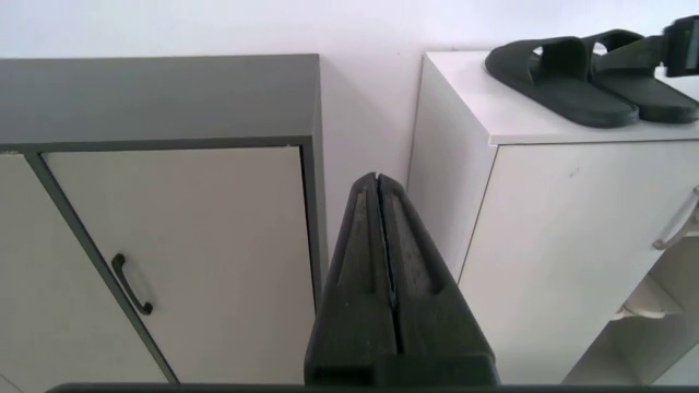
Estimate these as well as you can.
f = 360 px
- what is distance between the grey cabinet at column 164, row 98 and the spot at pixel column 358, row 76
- around 29.4 cm
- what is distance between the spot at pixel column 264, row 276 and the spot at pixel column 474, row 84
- around 36.0 cm
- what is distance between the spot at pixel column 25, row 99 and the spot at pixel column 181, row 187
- around 23.6 cm
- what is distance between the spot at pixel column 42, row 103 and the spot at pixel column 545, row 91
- around 56.5 cm
